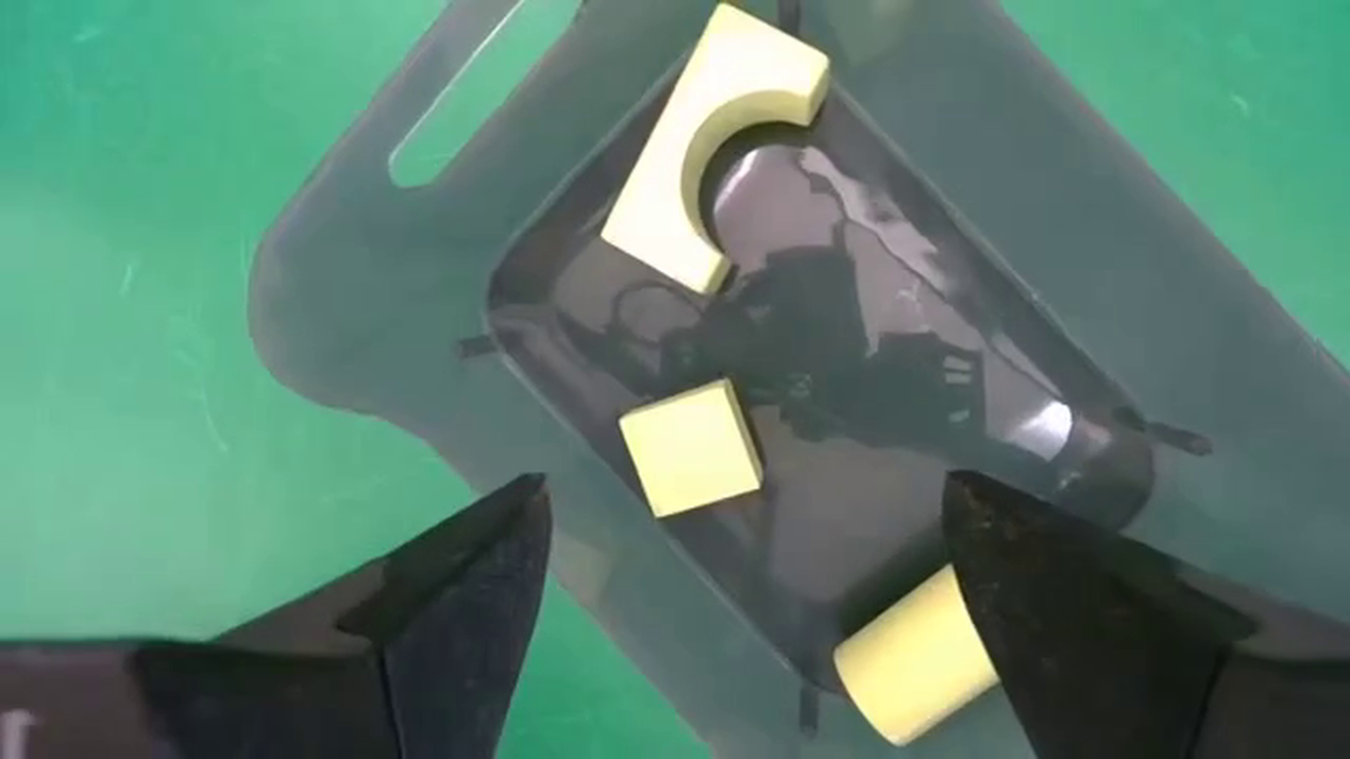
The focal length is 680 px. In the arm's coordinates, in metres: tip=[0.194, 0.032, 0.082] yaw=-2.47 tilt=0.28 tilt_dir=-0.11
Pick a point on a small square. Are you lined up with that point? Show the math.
Small square: at (686, 433)
Going straight down, the gripper lands at: (777, 402)
Offset right in the picture ≈ -0.023 m
Offset up in the picture ≈ -0.006 m
Picture right, in the arm's axes = (cos(yaw), sin(yaw)) = (cos(-2.47), sin(-2.47)) = (-0.783, -0.622)
Picture up, in the arm's axes = (-sin(yaw), cos(yaw)) = (0.622, -0.783)
Move = offset right × picture right + offset up × picture up = -0.023 × (-0.783, -0.622) + (-0.006) × (0.622, -0.783) = (0.014, 0.019) m
Target = tip + move = (0.194, 0.032) + (0.014, 0.019) = (0.208, 0.051) m
Distance to move = √(0.014² + 0.019²) = 0.024 m
Lined up (within 0.02 m)? 0.024 ≥ 0.02, so no
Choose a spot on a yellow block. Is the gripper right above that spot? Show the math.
Yellow block: at (916, 671)
Going straight down, the gripper lands at: (777, 402)
Offset right in the picture ≈ 0.038 m
Offset up in the picture ≈ -0.062 m
Picture right, in the arm's axes = (cos(yaw), sin(yaw)) = (cos(-2.47), sin(-2.47)) = (-0.783, -0.622)
Picture up, in the arm's axes = (-sin(yaw), cos(yaw)) = (0.622, -0.783)
Move = offset right × picture right + offset up × picture up = 0.038 × (-0.783, -0.622) + (-0.062) × (0.622, -0.783) = (-0.068, 0.025) m
Target = tip + move = (0.194, 0.032) + (-0.068, 0.025) = (0.126, 0.057) m
Distance to move = √((-0.068)² + 0.025²) = 0.072 m
Lined up (within 0.02 m)? 0.072 ≥ 0.02, so no
